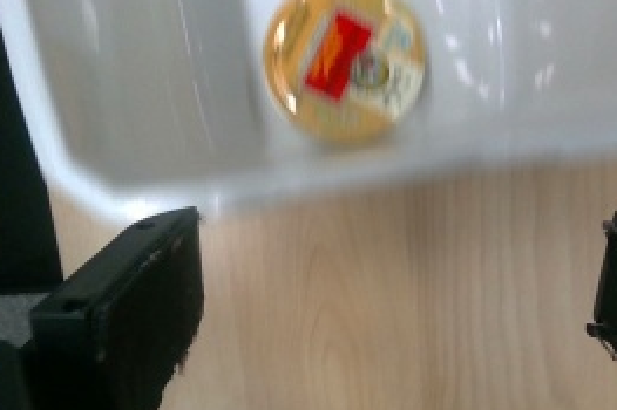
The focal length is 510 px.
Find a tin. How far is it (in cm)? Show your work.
Position in the image: (346, 59)
Endpoints: (263, 59), (423, 59)
Apparent span = 423 - 263 = 160 px
Real span ≈ 7.2 cm
Distance = focal length · real span / apparent span = 510 · 7.2 / 160 = 22.9 cm
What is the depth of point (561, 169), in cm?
26.2
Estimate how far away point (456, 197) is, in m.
0.26
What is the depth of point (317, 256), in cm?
25.8
